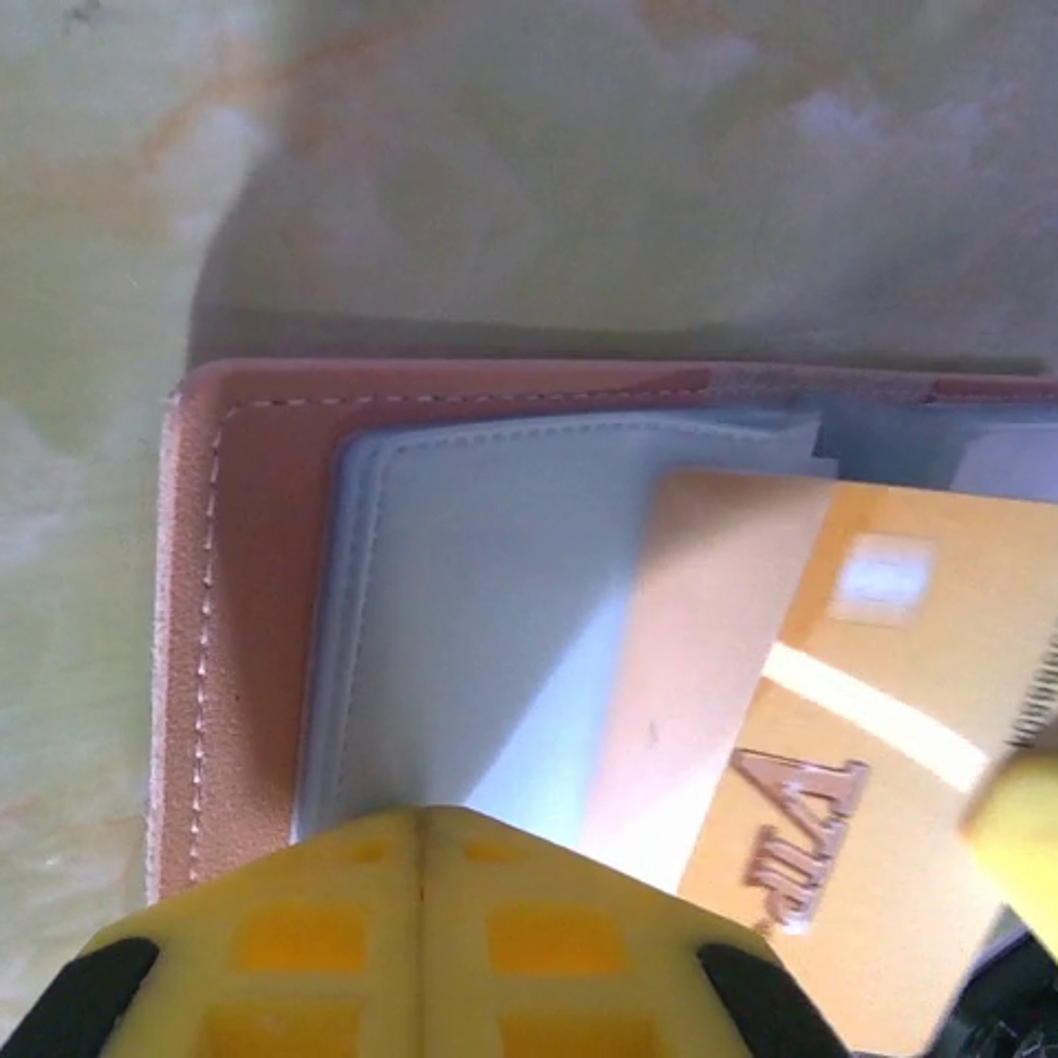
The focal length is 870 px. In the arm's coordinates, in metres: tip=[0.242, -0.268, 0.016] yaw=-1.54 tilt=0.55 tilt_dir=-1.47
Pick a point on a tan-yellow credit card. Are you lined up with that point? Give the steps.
Tan-yellow credit card: at (920, 629)
Going straight down, the gripper lands at: (422, 799)
Offset right in the image ≈ 0.054 m
Offset up in the image ≈ 0.016 m
Image right, in the arm's axes = (cos(yaw), sin(yaw)) = (cos(-1.54), sin(-1.54)) = (0.031, -1.000)
Image up, in the arm's axes = (-sin(yaw), cos(yaw)) = (1.000, 0.031)
Move = offset right * image right + offset up * image up = 0.054 * (0.031, -1.000) + 0.016 * (1.000, 0.031) = (0.018, -0.054) m
Target = tip + move = (0.242, -0.268) + (0.018, -0.054) = (0.260, -0.322) m
Length of the move = sqrt(0.018^2 + (-0.054)^2) = 0.057 m
Lined up (within 0.02 m)? 0.057 >= 0.02, so no
